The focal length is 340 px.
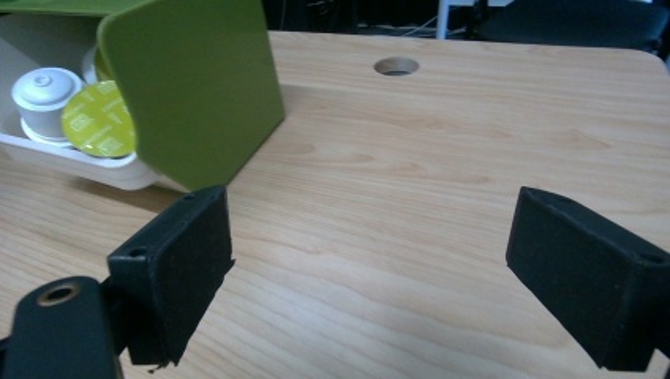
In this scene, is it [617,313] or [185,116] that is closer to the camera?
[617,313]

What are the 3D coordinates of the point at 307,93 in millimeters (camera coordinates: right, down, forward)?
(-28, -98, 355)

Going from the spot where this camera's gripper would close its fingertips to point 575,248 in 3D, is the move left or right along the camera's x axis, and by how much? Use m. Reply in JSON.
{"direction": "right", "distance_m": 0.041}

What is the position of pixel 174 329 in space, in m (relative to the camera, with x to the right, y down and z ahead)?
(-0.030, 0.027, 0.065)

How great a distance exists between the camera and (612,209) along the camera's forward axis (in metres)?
0.21

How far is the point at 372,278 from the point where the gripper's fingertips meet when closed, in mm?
90

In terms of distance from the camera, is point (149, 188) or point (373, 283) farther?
point (149, 188)

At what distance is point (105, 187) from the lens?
0.895 ft

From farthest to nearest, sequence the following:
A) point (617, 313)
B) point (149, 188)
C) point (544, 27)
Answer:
point (544, 27), point (149, 188), point (617, 313)

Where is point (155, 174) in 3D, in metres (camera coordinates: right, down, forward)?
(-0.103, -0.008, 0.198)

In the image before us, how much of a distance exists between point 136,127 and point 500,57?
1.189ft

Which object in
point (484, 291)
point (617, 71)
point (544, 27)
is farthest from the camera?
point (544, 27)

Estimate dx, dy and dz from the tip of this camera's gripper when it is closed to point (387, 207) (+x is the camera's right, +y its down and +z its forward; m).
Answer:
(0.026, 0.006, 0.115)

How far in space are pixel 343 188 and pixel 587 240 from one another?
18.2 centimetres

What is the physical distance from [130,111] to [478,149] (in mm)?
231

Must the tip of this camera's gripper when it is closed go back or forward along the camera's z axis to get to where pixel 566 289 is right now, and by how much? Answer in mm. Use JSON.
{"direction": "back", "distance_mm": 39}

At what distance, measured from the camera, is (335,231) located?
217mm

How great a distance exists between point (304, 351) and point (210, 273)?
0.344ft

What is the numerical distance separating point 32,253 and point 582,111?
427mm

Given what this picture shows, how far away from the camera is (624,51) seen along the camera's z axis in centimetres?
35.6

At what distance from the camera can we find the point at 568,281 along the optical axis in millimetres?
73

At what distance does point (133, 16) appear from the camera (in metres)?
0.16

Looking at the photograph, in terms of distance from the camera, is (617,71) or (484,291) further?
(617,71)

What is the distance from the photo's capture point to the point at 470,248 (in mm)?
198

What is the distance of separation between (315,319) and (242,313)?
0.04m

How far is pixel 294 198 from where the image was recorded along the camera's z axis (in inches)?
9.55

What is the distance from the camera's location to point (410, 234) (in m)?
0.21
